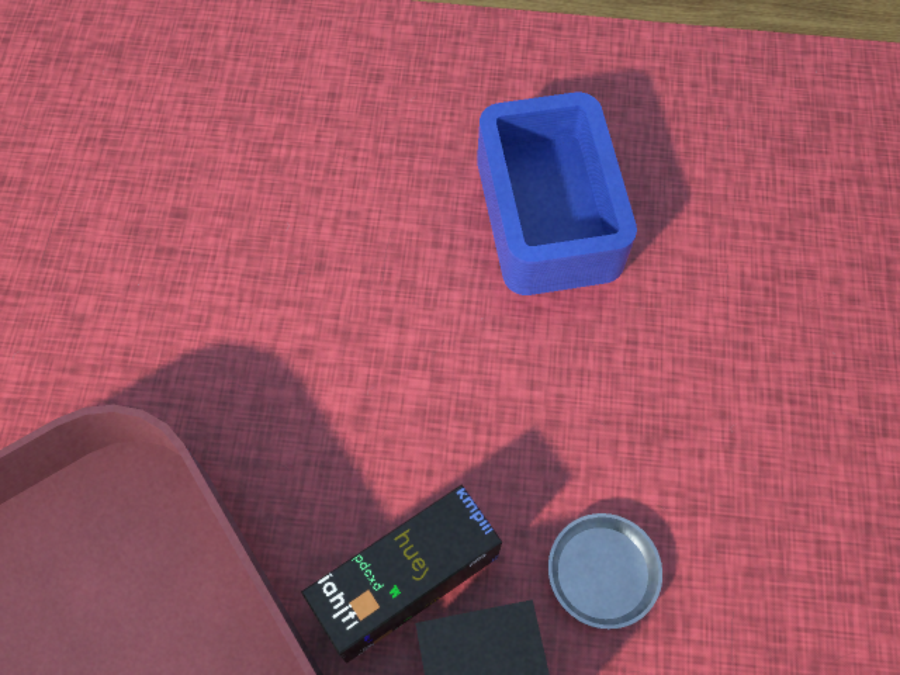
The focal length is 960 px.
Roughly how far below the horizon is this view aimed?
66 degrees.

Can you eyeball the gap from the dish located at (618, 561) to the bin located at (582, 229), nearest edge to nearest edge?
12.3 centimeters.

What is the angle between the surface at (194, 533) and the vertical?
90 degrees.

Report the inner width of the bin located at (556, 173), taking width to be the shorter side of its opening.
4.9 centimeters.

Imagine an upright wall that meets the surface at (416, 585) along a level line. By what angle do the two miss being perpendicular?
0 degrees.

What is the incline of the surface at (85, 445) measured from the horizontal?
90 degrees.

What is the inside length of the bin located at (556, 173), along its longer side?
8.1 centimeters.

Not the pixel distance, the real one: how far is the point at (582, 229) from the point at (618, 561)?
17.8 centimeters.

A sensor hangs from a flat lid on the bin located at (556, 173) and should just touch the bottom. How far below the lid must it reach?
2.9 centimeters.

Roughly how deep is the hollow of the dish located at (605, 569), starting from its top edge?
0.7 centimeters.

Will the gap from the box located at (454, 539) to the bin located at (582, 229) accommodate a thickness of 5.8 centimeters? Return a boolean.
True

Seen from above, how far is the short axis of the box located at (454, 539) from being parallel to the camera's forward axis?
34 degrees.

